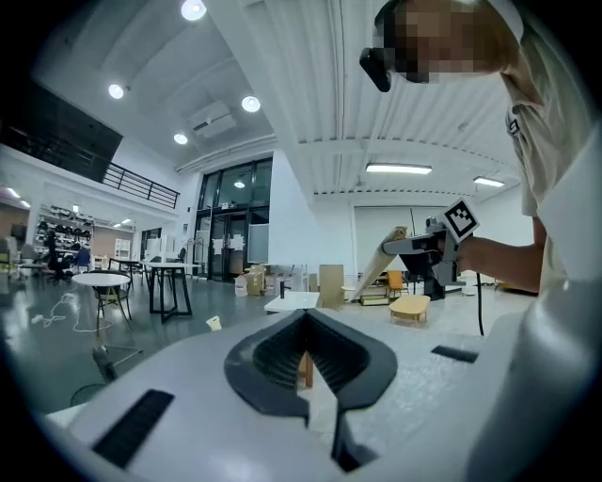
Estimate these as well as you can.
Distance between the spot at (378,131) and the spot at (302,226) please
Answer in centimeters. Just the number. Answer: 285.0
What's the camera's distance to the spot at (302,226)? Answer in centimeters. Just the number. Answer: 395.5
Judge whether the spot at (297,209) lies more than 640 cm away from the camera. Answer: no
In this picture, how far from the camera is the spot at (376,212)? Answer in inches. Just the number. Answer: 148.1
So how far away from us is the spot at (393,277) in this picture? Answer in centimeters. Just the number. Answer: 315.4
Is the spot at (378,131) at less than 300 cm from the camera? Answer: yes
